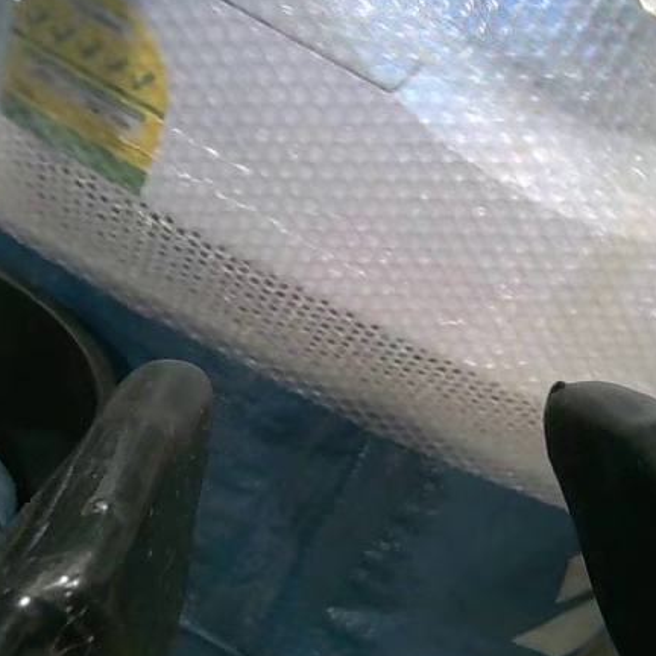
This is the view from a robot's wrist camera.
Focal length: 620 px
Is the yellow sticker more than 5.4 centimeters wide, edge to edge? yes
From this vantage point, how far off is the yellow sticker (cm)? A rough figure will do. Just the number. 29
